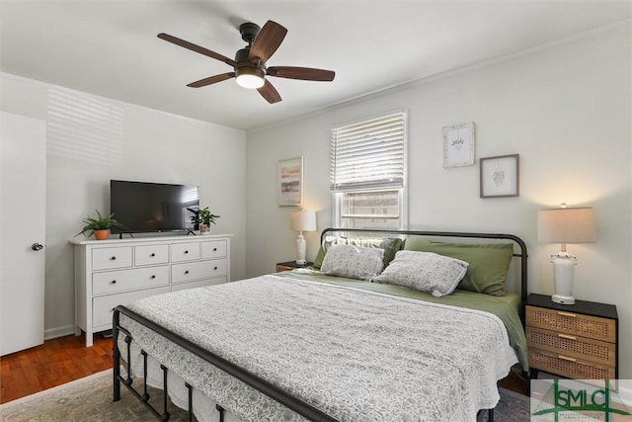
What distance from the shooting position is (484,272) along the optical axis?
8.04 feet

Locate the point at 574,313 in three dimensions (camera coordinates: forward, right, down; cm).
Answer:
(207, 168, 67)

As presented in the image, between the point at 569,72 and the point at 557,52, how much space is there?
188 mm

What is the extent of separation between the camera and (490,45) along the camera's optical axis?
2.52m

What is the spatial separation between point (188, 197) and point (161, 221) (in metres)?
0.48

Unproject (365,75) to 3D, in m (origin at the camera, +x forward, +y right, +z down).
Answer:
(3.06, 0.48, -1.30)

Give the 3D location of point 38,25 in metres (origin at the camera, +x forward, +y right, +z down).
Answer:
(2.26, -1.97, -1.32)

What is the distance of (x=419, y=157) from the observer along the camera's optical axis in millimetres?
3215

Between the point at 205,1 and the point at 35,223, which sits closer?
the point at 205,1

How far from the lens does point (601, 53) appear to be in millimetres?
2316

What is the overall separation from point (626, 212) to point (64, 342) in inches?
195

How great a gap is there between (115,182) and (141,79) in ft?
3.90

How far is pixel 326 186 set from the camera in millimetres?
4035

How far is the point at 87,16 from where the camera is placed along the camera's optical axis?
2162 millimetres

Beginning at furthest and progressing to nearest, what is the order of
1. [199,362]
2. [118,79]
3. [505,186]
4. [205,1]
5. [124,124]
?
[124,124] → [118,79] → [505,186] → [205,1] → [199,362]

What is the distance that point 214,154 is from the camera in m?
4.76

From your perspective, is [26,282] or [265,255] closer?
[26,282]

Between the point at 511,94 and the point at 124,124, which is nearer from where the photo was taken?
the point at 511,94

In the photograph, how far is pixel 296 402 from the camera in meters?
0.99

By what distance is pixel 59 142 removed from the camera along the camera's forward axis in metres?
3.38

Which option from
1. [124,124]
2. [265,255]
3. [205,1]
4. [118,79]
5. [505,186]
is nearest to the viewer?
[205,1]

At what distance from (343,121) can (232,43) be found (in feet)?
5.56

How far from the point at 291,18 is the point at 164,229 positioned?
288 cm
